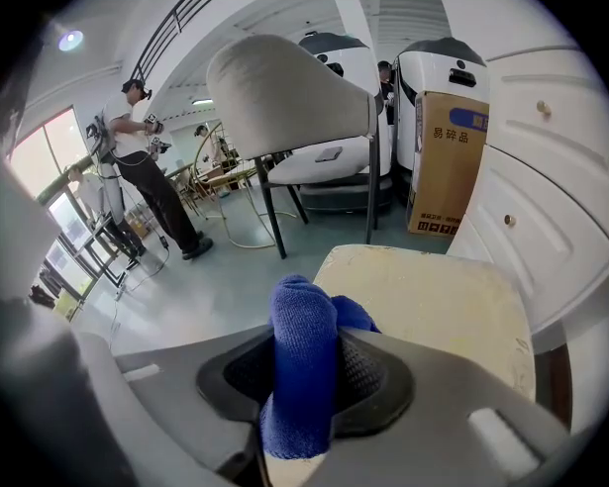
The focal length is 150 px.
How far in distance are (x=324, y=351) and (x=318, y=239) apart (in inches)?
32.10

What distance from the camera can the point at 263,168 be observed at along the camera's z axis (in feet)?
1.987

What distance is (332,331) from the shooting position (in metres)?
0.082

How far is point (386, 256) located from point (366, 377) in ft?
0.397

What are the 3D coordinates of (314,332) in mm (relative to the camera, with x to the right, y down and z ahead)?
(6, 50, 77)

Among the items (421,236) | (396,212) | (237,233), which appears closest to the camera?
(421,236)

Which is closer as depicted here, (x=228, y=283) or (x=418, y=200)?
(x=418, y=200)

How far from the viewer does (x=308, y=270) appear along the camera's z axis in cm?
72.9

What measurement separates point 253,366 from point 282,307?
0.127ft

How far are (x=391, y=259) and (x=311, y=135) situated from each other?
314mm

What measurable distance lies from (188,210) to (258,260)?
2408mm

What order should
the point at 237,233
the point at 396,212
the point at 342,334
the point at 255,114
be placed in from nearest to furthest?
the point at 342,334, the point at 255,114, the point at 396,212, the point at 237,233

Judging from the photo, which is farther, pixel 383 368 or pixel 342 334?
pixel 342 334

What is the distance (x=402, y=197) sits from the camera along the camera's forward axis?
0.899 meters

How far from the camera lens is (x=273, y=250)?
2.970 feet

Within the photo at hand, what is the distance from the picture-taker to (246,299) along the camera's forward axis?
2.252 feet

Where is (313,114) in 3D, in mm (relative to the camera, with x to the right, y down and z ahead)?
(18, -275, 264)

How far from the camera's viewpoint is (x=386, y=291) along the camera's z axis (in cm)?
12.1

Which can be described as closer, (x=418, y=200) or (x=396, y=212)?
(x=418, y=200)

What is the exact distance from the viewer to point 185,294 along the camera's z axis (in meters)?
0.802

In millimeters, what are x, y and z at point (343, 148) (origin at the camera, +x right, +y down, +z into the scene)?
(161, -400, 565)

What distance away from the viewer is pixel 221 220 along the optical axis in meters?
1.493

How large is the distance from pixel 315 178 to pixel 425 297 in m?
0.456
